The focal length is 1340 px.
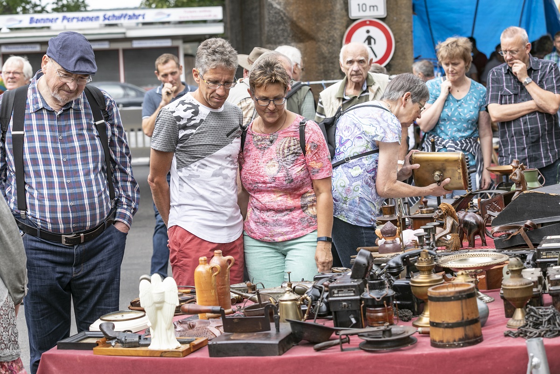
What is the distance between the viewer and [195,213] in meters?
6.27

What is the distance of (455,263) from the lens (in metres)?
5.11

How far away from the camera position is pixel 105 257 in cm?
643

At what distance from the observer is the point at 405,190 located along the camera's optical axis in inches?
270

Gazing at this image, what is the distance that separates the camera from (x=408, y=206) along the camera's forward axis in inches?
342

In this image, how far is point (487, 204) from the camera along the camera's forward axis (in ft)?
24.8

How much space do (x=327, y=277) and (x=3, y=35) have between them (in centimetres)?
3609

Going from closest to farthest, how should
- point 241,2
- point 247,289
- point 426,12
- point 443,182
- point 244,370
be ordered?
point 244,370 < point 247,289 < point 443,182 < point 426,12 < point 241,2

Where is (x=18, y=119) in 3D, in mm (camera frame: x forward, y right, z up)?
(6057, -1184, 304)

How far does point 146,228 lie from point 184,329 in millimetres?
13765

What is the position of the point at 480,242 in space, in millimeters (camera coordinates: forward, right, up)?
(7122, 1069, -297)

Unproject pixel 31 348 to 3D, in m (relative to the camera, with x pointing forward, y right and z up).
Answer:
(6.28, -1.17, -0.76)

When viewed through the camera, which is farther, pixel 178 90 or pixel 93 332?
pixel 178 90

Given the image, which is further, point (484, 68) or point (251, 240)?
point (484, 68)

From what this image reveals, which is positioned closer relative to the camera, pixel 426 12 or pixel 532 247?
pixel 532 247

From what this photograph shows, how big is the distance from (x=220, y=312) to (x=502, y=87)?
5902 millimetres

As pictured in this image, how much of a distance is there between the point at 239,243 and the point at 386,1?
8.64m

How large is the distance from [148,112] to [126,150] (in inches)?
195

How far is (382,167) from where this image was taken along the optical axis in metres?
6.77

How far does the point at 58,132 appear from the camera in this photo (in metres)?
6.13

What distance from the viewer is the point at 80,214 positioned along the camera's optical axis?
6.14 m

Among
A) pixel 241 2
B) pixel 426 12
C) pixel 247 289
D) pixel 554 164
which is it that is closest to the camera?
pixel 247 289

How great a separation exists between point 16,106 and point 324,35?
8864mm
